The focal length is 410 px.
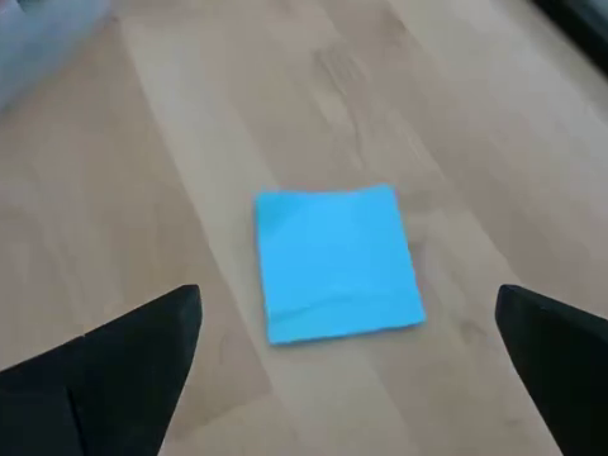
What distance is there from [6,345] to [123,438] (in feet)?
0.487

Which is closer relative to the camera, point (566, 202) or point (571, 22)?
point (566, 202)

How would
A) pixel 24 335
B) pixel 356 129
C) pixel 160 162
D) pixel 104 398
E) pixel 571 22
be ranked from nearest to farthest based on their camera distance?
pixel 104 398 < pixel 24 335 < pixel 160 162 < pixel 356 129 < pixel 571 22

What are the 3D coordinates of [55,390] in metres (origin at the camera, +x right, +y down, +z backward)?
(-0.034, 0.023, -0.056)

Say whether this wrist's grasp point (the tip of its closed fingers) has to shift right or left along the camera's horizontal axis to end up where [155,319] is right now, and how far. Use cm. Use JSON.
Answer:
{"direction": "left", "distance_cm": 4.2}

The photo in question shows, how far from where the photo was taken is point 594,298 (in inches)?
8.45

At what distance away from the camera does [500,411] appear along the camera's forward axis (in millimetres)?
186

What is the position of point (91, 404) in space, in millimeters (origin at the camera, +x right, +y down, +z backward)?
(-33, 27, -63)

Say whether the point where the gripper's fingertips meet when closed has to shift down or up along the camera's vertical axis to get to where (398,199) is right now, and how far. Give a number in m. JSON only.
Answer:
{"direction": "up", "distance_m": 0.035}

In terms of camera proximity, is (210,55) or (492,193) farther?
(210,55)

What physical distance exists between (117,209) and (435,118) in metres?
0.197

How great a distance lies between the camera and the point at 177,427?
17.2cm

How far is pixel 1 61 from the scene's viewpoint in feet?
0.706

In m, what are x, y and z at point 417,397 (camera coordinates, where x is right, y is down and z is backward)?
(0.052, 0.077, -0.185)

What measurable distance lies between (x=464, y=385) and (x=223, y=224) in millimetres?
142

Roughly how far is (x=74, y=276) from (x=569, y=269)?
25.7 centimetres

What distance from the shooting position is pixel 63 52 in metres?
0.254

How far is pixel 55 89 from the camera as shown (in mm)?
245

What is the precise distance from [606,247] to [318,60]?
0.209 m

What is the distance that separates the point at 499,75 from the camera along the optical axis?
0.284 metres

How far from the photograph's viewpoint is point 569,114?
10.77 inches

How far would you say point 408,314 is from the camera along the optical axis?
19.6 cm

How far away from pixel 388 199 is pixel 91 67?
7.85 inches

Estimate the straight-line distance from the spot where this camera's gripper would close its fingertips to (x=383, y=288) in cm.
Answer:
9.6

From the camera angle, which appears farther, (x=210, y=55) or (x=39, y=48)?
(x=210, y=55)

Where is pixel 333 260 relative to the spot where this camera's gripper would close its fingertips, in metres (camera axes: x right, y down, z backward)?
(0.003, -0.003, -0.095)

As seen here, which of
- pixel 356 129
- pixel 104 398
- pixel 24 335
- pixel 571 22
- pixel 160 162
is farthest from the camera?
pixel 571 22
